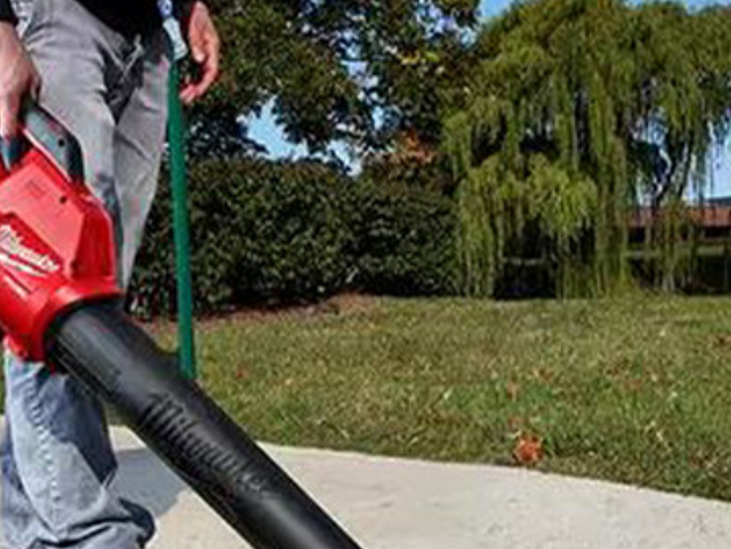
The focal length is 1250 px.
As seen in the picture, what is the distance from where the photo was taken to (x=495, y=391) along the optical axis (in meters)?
5.71

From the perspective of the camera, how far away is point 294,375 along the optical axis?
23.3ft

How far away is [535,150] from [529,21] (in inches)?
89.3

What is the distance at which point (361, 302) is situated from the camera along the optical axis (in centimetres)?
1397

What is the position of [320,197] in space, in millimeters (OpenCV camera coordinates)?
(-488, -847, 13813)

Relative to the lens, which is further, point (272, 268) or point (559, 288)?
point (559, 288)

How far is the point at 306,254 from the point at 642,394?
8.53 m

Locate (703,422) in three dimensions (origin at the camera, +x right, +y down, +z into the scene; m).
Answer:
(1.23, 0.54, 4.48)

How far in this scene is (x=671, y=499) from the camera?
3.19m

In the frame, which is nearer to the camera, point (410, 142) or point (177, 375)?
point (177, 375)

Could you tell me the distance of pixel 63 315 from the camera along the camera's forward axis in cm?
172

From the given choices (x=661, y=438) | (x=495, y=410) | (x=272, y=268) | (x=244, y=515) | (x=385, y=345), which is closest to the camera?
(x=244, y=515)

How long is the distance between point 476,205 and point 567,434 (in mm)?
13421

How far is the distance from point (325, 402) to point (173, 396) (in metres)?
4.10

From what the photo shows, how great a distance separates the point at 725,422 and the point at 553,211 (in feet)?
44.6

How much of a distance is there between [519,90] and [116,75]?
16925 mm

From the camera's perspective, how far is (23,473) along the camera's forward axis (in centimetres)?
223

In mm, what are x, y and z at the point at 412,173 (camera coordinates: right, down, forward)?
(731, -1574, 19472)

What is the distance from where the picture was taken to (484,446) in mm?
4317

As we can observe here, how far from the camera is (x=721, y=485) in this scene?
137 inches

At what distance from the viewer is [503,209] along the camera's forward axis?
1782 cm

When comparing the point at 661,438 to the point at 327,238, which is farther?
the point at 327,238

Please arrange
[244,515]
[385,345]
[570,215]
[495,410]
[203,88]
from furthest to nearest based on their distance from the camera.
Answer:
[570,215] → [385,345] → [495,410] → [203,88] → [244,515]
